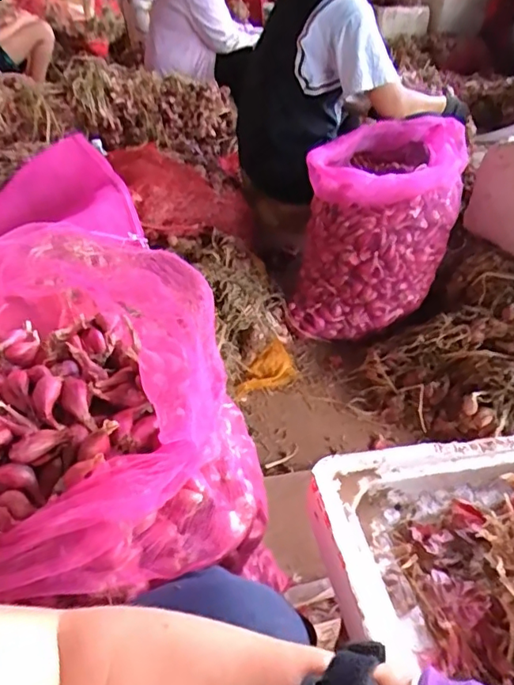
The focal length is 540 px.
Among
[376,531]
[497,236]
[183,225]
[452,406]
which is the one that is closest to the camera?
[376,531]

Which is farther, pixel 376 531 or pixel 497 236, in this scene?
pixel 497 236

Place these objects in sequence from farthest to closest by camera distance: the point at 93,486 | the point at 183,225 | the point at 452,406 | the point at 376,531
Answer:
the point at 183,225 > the point at 452,406 > the point at 376,531 > the point at 93,486

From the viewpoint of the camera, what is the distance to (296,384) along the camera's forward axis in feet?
3.975

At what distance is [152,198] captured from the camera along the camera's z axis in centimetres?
141.6

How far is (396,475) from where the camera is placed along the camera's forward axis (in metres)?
0.473

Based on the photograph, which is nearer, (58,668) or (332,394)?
(58,668)

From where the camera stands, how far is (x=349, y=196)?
1.172 metres

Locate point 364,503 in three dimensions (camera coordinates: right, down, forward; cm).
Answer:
(9.2, 13.7, 46.4)

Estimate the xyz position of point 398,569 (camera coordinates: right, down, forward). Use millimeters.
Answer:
(108, 173, 415)

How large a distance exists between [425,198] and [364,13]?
0.522m

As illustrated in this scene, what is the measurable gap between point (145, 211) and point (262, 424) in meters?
0.671

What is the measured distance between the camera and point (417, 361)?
1188mm

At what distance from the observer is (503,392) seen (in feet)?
3.396

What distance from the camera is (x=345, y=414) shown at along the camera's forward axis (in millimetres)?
1148

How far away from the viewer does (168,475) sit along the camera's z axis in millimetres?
402

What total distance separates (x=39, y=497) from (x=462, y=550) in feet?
1.106

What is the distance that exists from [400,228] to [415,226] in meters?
0.033

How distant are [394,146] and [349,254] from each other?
0.331 m

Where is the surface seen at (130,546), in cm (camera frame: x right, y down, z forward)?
(-9.8, 15.8, 42.1)

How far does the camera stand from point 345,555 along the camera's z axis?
394 millimetres

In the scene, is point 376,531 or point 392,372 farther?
point 392,372

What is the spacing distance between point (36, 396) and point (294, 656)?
306 mm
